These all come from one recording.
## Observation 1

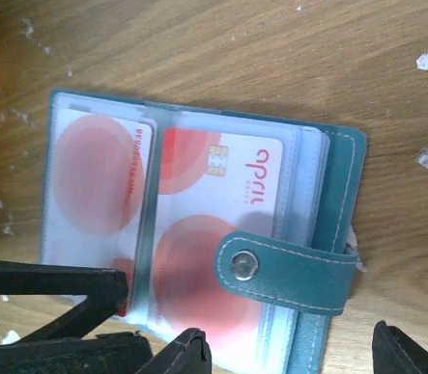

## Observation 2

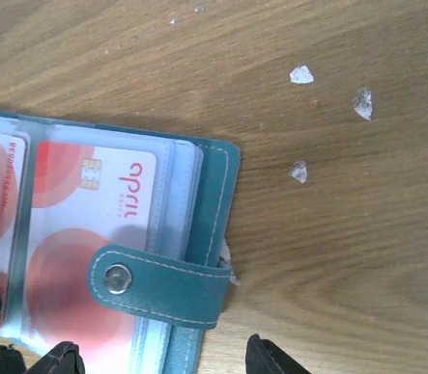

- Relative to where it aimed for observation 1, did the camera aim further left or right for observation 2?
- right
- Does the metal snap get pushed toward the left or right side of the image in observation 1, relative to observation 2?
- right
